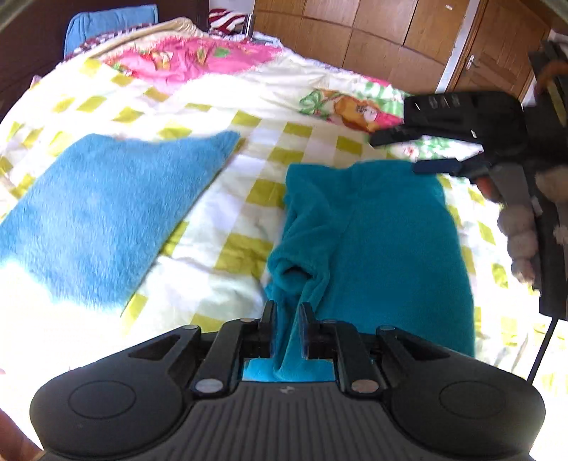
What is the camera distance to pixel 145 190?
25.9 centimetres

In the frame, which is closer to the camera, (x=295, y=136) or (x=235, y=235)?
(x=235, y=235)

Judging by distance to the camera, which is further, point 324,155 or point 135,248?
point 324,155

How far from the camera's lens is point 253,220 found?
33.4 cm

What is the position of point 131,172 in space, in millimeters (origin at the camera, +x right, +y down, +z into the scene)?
(-183, -87, 265)

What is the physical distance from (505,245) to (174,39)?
108.1cm

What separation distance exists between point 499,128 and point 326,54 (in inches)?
87.63

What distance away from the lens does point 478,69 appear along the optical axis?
171.1 cm

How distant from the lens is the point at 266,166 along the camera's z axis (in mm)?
415

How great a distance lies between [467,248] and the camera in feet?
1.285

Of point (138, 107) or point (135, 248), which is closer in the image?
point (135, 248)

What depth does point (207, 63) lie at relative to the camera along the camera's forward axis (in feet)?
2.238

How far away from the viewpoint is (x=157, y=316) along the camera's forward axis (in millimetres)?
240

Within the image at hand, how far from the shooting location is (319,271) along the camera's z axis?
0.248 meters

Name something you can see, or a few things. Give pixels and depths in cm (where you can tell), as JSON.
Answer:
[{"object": "teal fleece garment", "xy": [383, 241]}, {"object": "bed", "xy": [249, 199], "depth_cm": 35.8}]

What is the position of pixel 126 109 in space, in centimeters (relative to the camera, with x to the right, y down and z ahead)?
(-32.4, -27.8, 41.1)

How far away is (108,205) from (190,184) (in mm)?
104

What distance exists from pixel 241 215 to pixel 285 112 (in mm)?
357
